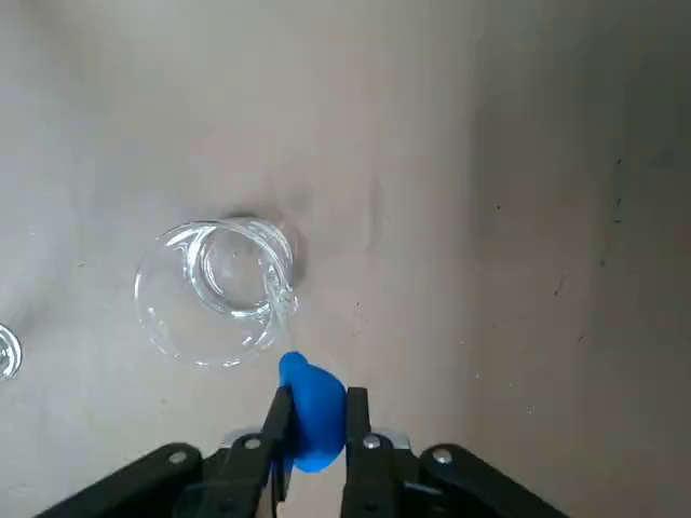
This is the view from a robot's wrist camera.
[request] lateral delta fingertips to the pipette @ (311, 414)
[centimeters]
[reply] 0.3 cm to the left
